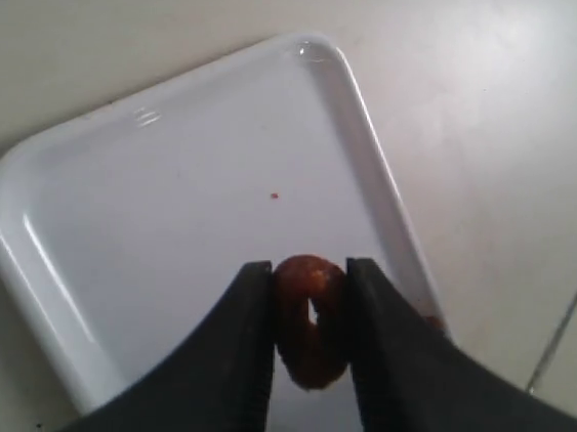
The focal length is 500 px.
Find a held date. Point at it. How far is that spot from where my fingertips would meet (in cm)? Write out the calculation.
Where the fingertips would meet: pixel (308, 297), depth ≈ 12.0 cm
Held date: pixel (310, 321), depth ≈ 10.9 cm
Forward = object depth - fingertip depth = 10.9 - 12.0 = -1.1 cm
Right of the fingertips ≈ 0.0 cm
Down from the fingertips ≈ 0.2 cm
Total distance = sqrt(forward^2 + right^2 + down^2) = sqrt((-1.1)^2 + 0.0^2 + 0.2^2) = 1.1 cm
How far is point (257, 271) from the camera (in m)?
0.109
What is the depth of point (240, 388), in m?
0.074
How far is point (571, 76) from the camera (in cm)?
45.1
